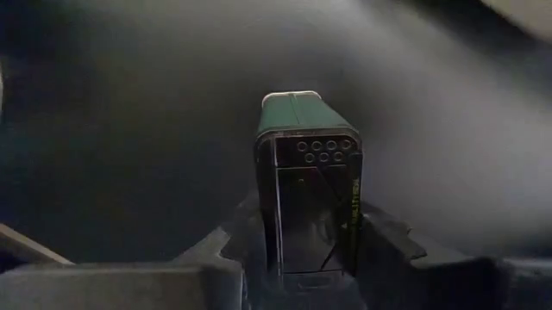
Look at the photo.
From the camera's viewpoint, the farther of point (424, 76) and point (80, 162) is point (80, 162).
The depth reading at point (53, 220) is 0.226 m.
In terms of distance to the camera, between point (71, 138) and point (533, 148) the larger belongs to point (71, 138).
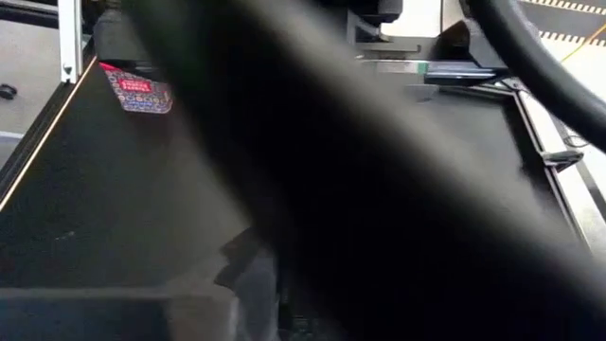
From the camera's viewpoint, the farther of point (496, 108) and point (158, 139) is point (496, 108).
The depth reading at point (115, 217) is 0.365 m.
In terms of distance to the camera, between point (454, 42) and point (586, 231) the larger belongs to point (586, 231).
